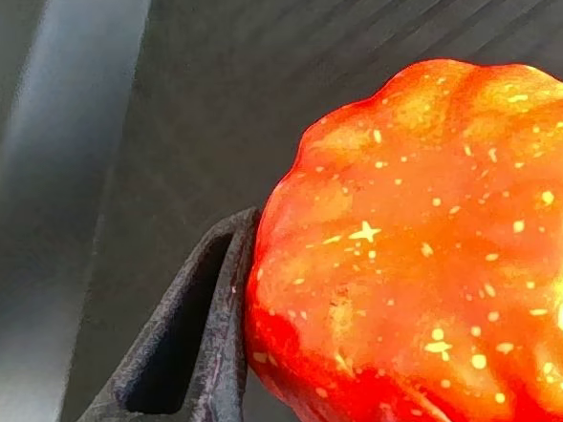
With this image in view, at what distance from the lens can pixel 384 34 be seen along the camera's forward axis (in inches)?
8.44

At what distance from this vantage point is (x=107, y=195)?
22.6 centimetres

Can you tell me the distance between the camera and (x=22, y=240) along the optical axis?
205 mm

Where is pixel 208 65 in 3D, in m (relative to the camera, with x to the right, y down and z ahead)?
(-0.025, -0.052, 0.232)

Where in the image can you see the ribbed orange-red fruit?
[469, 272]

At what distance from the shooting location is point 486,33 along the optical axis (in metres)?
0.202

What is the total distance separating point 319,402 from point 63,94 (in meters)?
0.167

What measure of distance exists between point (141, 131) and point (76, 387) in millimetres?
88

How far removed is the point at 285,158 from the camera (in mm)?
209

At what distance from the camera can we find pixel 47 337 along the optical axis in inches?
8.09

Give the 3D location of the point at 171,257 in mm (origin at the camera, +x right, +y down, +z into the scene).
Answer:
(-34, 15, 206)

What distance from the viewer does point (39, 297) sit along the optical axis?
0.675 ft

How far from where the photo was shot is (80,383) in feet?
0.662
